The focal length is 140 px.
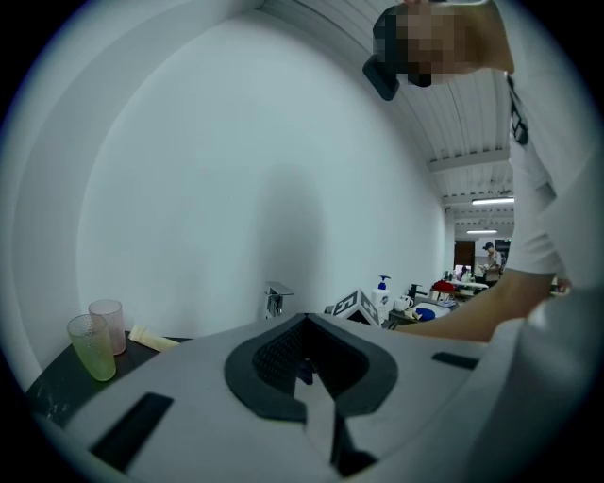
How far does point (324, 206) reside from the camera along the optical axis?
0.514 metres

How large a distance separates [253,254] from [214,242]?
107 millimetres

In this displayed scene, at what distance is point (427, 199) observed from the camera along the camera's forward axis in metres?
1.420

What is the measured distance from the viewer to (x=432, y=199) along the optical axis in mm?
1658

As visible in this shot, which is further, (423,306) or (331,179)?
(423,306)

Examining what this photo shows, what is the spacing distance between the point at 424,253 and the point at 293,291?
1.658 meters

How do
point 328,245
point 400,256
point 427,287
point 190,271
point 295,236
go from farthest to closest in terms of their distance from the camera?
point 427,287, point 400,256, point 328,245, point 295,236, point 190,271

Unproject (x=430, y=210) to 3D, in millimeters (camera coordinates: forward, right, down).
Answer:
(1530, 1735, -420)

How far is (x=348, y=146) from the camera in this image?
0.590 meters

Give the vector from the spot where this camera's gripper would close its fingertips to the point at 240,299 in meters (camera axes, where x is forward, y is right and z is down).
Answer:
(0.255, -0.184, 0.109)

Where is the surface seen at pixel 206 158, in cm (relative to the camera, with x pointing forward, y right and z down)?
(30.1, -25.4, -22.1)

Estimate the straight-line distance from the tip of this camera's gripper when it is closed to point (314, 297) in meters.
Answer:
0.426

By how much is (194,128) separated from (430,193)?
8.346 ft

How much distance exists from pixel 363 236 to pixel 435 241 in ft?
6.803

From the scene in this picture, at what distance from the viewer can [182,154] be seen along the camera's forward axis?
266 millimetres

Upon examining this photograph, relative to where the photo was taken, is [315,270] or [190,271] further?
[315,270]

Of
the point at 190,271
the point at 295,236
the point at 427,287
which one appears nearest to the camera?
the point at 190,271

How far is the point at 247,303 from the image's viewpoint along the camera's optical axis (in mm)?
376

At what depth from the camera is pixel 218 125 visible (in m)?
0.303

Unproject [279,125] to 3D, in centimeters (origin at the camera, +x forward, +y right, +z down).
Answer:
(40.5, -7.9, -39.6)

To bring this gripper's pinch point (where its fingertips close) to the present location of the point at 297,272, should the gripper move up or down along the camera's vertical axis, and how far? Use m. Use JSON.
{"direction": "down", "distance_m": 0.048}

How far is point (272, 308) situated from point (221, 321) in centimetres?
15.9

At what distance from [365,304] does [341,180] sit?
1.664 feet

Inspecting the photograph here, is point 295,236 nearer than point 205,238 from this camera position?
No

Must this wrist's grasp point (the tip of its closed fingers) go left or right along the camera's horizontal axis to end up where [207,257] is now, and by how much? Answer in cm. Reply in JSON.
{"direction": "left", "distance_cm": 25.0}

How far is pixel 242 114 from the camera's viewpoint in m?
0.334

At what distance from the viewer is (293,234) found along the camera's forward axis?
17.68 inches
